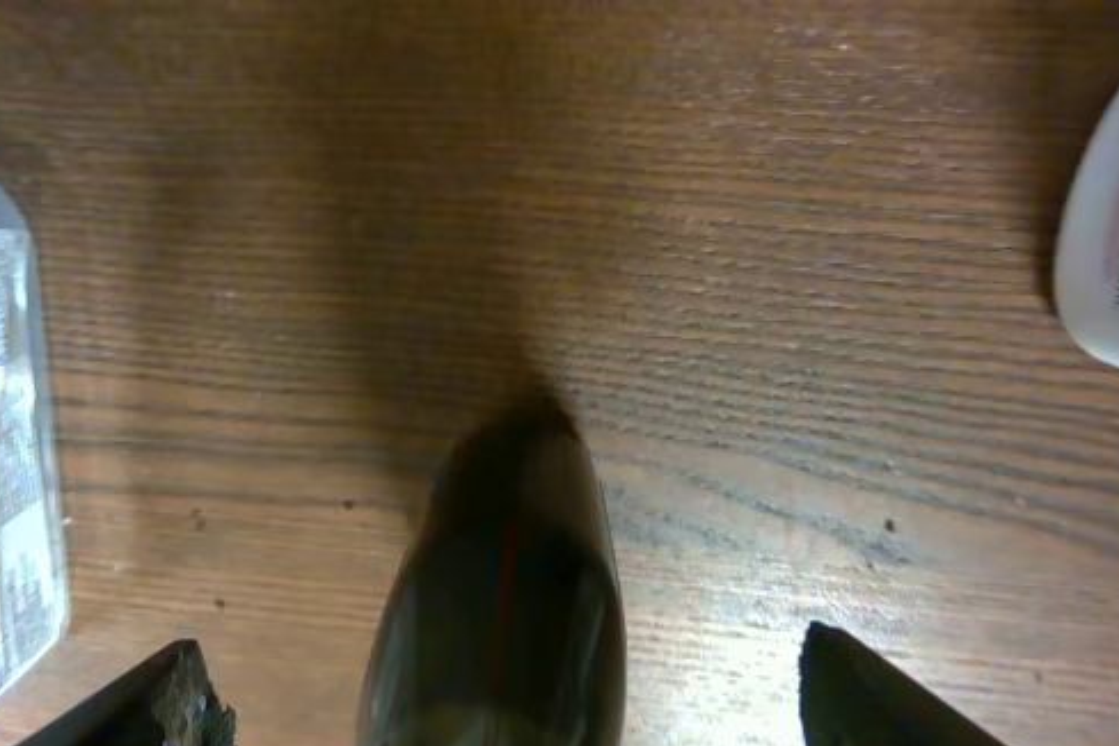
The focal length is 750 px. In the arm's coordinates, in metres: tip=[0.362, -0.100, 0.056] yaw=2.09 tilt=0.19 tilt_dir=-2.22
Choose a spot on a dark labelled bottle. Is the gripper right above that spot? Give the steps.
Dark labelled bottle: at (493, 687)
Going straight down, the gripper lands at: (498, 498)
Offset right in the image: about 0.003 m
Offset up in the image: about 0.010 m (as if seen from straight overhead; perspective puts the point's pixel below the landing spot)
Image right, in the arm's axes = (cos(yaw), sin(yaw)) = (cos(2.09), sin(2.09)) = (-0.496, 0.868)
Image up, in the arm's axes = (-sin(yaw), cos(yaw)) = (-0.868, -0.496)
Move = offset right * image right + offset up * image up = 0.003 * (-0.496, 0.868) + 0.010 * (-0.868, -0.496) = (-0.010, -0.002) m
Goal = tip + move = (0.362, -0.100) + (-0.010, -0.002) = (0.352, -0.102) m
Length of the move = sqrt((-0.010)^2 + (-0.002)^2) = 0.010 m
Lined up (within 0.02 m)? 0.010 < 0.02, so yes
